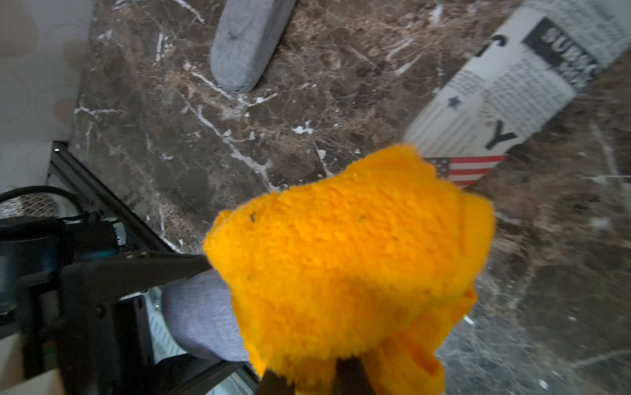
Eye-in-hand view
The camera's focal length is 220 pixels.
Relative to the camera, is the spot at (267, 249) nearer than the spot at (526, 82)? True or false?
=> True.
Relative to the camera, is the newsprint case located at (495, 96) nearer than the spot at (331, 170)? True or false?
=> True.
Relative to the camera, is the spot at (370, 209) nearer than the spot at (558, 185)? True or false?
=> True.
